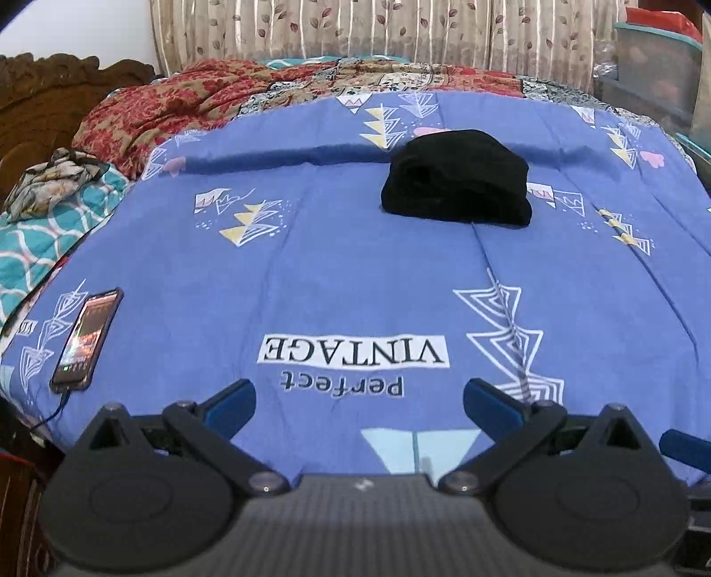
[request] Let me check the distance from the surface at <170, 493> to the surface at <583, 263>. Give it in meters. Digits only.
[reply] 0.442
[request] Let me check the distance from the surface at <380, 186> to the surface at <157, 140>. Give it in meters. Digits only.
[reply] 0.623
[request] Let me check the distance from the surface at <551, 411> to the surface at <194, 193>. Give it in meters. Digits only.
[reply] 0.662
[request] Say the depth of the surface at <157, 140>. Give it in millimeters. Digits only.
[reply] 659
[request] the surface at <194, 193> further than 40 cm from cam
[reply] Yes
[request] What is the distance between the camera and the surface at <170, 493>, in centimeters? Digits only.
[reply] 4.8
